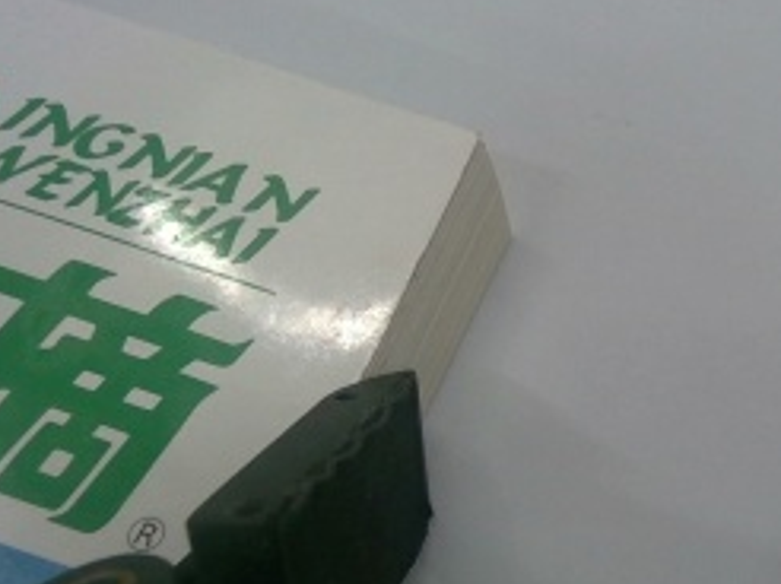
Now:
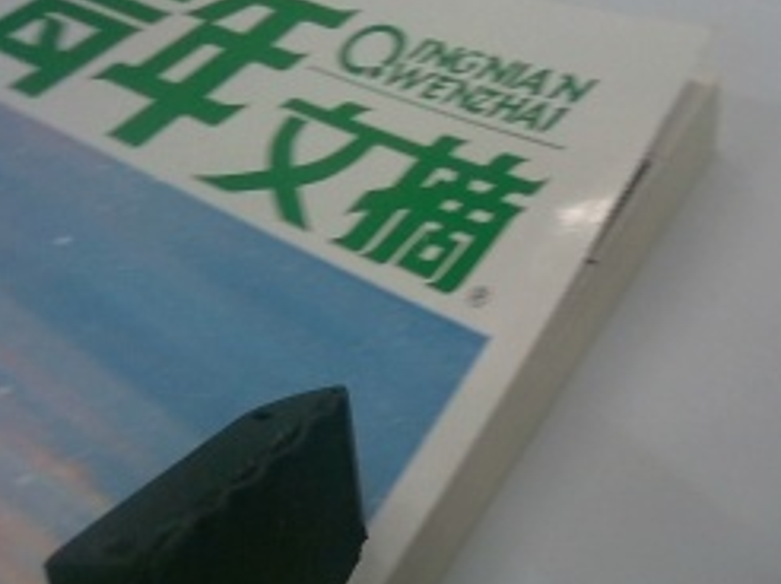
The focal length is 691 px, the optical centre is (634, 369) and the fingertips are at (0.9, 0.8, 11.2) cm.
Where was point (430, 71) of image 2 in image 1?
[42, 152]
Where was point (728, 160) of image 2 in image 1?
[525, 240]
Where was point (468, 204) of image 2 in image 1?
[120, 379]
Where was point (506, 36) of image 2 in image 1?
[164, 104]
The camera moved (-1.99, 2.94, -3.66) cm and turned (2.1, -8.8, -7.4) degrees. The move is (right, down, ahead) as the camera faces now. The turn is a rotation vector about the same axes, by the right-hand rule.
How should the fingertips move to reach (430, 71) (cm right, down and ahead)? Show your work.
Match in image 1: (42, 152)
Lens distortion: small
With the camera's turn undone = (42, 152) rotated by (-2.1, 8.8, 7.4) degrees = (237, 141)
Disparity in x = 237 - 430 = -193 px
Pixels from centre = 237 - 634 = -397 px
Depth = (focal length × move right - pixels from centre × move ahead) / disparity = (691 × (-1.99) - (-397) × (-3.66)) / (-193) = (-1375.09 - 1453.02) / (-193) = -2828.11 / (-193) = 14.7 cm
Right of the camera = (x - centre x) × depth / focal length = (430 - 634) × 14.7 / 691 = -4.3 cm
Down from the camera = (y - centre y) × depth / focal length = (71 - 369) × 14.7 / 691 = -6.3 cm
Offset = (right, down, depth) - fingertips = (-4.3, -6.3, 14.7) - (0.9, 0.8, 11.2) = (-5.2, -7.1, 3.5) cm
Would the fingertips close on that exact spot? no
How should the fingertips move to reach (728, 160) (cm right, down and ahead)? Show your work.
Match in image 1: (525, 240)
Lens distortion: small
With the camera's turn undone = (525, 240) rotated by (-2.1, 8.8, 7.4) degrees = (648, 261)
Disparity in y = 261 - 160 = 101 px
Pixels from centre = 261 - 369 = -108 px
Depth = (focal length × move down - pixels from centre × move ahead) / disparity = (691 × 2.94 - (-108) × (-3.66)) / 101 = (2031.54 - 395.28) / 101 = 1636.26 / 101 = 16.2 cm
Right of the camera = (x - centre x) × depth / focal length = (728 - 634) × 16.2 / 691 = 2.2 cm
Down from the camera = (y - centre y) × depth / focal length = (160 - 369) × 16.2 / 691 = -4.9 cm
Offset = (right, down, depth) - fingertips = (2.2, -4.9, 16.2) - (0.9, 0.8, 11.2) = (1.3, -5.7, 5.0) cm
Would the fingertips close on that exact spot? no
